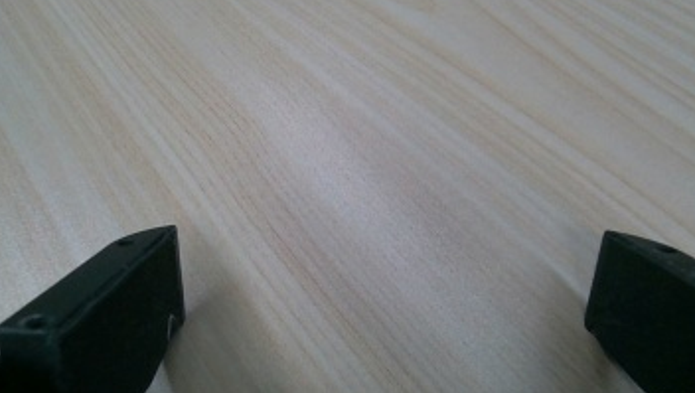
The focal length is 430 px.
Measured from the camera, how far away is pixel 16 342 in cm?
5.0

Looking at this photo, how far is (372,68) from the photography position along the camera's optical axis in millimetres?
135

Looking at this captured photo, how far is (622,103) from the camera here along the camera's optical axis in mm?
130

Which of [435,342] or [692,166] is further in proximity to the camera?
[692,166]

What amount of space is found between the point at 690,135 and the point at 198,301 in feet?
0.465

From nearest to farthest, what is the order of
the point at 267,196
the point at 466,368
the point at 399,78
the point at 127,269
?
the point at 127,269 < the point at 466,368 < the point at 267,196 < the point at 399,78

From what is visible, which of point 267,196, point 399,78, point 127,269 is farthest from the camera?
point 399,78

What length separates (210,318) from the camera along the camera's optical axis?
97 millimetres

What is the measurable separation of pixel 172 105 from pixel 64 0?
0.221ft

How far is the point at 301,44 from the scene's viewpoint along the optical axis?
0.460 feet

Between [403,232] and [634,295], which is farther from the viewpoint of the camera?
[403,232]

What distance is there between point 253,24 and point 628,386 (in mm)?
145

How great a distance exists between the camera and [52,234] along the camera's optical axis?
0.107m

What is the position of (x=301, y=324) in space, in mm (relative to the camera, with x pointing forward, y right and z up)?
(96, -11, -29)

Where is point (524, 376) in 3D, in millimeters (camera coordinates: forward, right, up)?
(92, 38, -39)

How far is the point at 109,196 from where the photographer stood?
0.112 m

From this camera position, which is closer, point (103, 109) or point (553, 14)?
point (103, 109)

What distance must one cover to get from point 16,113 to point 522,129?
148mm

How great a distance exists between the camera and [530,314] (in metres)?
0.098

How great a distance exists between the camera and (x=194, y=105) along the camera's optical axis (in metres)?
0.127

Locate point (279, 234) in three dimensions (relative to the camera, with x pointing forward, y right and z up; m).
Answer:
(0.107, -0.017, -0.009)

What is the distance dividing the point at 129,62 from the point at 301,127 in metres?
0.062

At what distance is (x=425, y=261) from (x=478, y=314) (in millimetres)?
17
